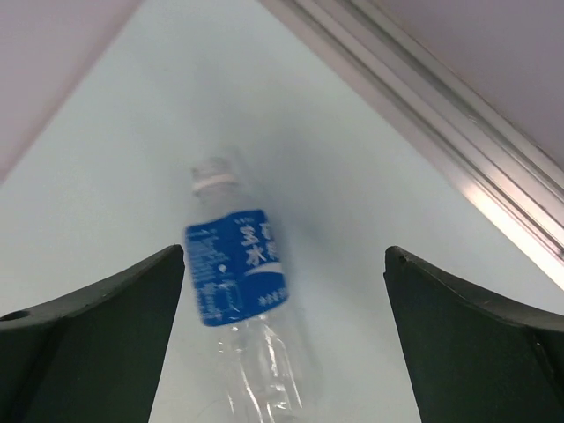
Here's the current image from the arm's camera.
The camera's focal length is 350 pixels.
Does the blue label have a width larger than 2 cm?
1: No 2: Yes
2: Yes

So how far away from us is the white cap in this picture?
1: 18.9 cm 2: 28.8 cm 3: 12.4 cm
2: 28.8 cm

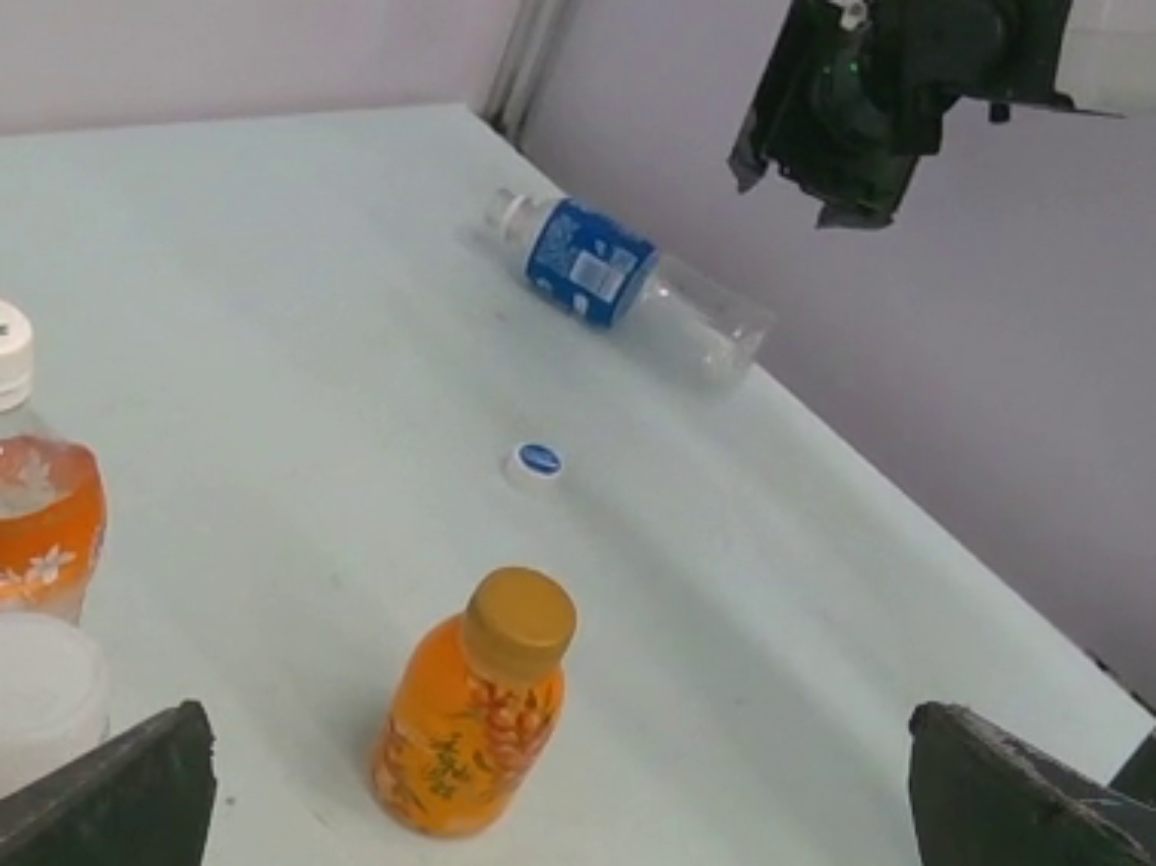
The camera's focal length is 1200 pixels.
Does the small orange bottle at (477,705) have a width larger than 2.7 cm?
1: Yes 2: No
1: Yes

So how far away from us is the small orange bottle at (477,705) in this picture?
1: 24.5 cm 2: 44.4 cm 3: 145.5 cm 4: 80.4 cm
2: 44.4 cm

